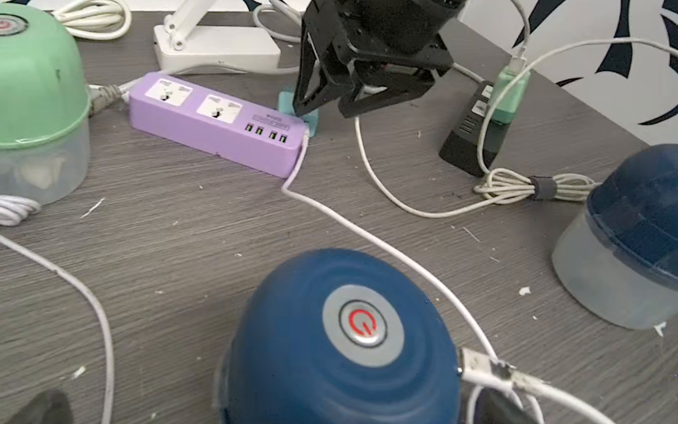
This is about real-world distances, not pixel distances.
The point at (160, 358) and the point at (139, 239): distance? Answer: The distance is about 9 cm.
Determine whether the point at (354, 191) or the point at (359, 61) is closer to the camera. Answer: Looks like the point at (359, 61).
Which is farther out, the point at (139, 239) or the point at (410, 285)? Answer: The point at (139, 239) is the more distant one.
the depth at the point at (160, 358)? Answer: Close to 23 cm.
